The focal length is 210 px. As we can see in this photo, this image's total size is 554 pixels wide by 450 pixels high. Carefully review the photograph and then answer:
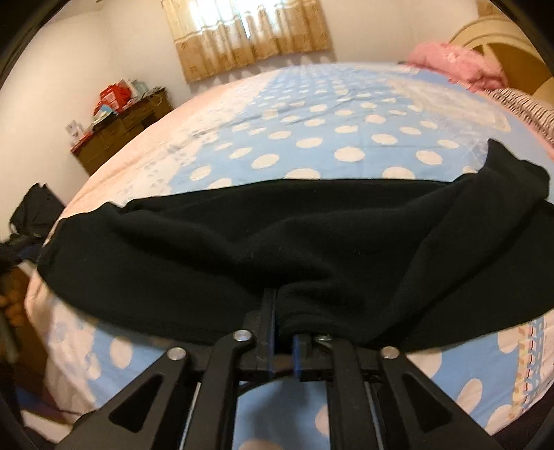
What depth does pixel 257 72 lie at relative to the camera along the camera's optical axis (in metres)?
1.69

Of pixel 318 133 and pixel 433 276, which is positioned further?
pixel 318 133

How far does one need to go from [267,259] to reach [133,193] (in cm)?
26.8

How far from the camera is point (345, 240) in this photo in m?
0.11

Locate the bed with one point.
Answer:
[312,137]

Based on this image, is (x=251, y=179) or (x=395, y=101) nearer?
(x=251, y=179)

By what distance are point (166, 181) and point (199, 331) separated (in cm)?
21.2

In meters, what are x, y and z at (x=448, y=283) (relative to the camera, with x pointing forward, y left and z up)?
(0.084, -0.090, -0.026)

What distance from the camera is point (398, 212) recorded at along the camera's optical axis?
4.33 inches

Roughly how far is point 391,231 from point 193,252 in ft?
0.40

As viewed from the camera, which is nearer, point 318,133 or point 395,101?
point 318,133

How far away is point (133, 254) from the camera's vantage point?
0.14 m

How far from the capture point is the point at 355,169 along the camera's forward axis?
6.50 inches

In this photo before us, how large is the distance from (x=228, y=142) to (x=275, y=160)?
0.11 metres

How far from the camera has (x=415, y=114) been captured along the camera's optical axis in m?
0.23

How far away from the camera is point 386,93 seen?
31.5 cm

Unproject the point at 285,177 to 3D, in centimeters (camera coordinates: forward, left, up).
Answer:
(17.7, -0.6, 5.0)

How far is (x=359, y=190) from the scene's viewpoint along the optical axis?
13.8 cm
